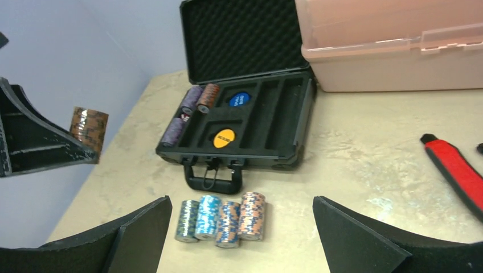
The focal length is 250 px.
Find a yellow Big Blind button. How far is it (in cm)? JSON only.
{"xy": [225, 136], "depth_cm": 51.4}
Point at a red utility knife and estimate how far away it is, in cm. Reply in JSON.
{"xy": [463, 177], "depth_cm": 30.7}
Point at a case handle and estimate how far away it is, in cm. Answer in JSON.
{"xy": [219, 186], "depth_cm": 46.6}
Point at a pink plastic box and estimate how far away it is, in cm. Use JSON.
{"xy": [384, 45], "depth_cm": 36.2}
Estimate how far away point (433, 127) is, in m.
0.379
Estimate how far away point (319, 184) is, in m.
0.406
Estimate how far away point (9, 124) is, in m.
0.247
